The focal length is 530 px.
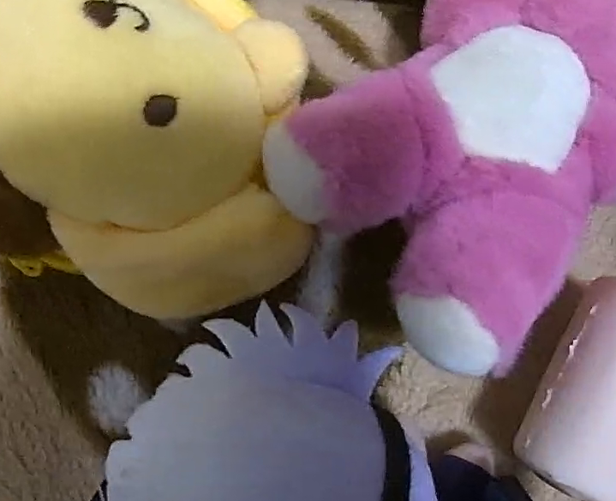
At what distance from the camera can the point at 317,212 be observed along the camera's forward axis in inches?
3.96

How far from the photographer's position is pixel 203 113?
0.10 meters

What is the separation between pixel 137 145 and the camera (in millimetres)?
93

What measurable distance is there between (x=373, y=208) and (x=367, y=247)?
3.8cm

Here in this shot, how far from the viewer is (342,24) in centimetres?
15.0

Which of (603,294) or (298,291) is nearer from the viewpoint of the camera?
(603,294)

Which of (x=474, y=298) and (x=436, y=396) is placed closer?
(x=474, y=298)

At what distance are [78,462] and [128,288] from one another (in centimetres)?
4.9

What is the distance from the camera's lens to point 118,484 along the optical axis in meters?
0.09

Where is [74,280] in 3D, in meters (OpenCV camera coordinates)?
(-0.059, 0.006, 0.125)

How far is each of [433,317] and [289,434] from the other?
3.2 cm

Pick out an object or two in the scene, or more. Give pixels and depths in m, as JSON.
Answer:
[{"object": "yellow plush", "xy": [113, 129], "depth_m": 0.092}]

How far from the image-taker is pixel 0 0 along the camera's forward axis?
0.288 ft

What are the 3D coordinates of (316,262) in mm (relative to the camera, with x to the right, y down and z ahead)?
(2, 3, 134)

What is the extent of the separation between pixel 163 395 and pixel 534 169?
85 millimetres

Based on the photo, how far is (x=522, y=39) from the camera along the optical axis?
4.25 inches

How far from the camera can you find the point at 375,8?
6.04 inches
